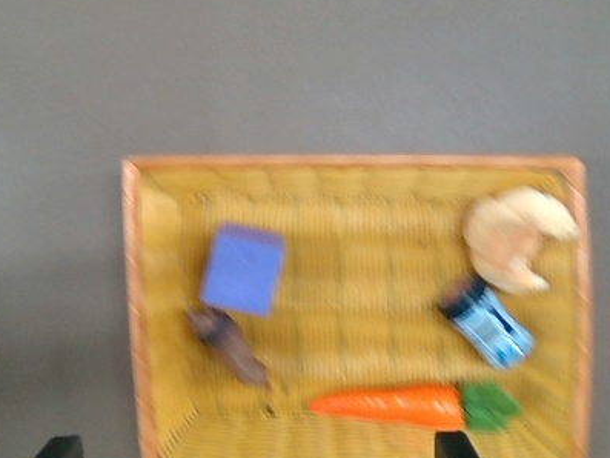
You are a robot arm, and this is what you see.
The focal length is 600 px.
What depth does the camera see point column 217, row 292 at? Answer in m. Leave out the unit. 0.513
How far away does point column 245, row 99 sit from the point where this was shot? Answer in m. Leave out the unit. 0.568
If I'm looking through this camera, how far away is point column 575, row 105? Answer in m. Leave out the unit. 0.563
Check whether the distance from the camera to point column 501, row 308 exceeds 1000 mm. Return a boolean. false
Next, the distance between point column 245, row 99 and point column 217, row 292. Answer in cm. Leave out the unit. 18.8
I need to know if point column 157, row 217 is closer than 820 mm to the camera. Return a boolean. true
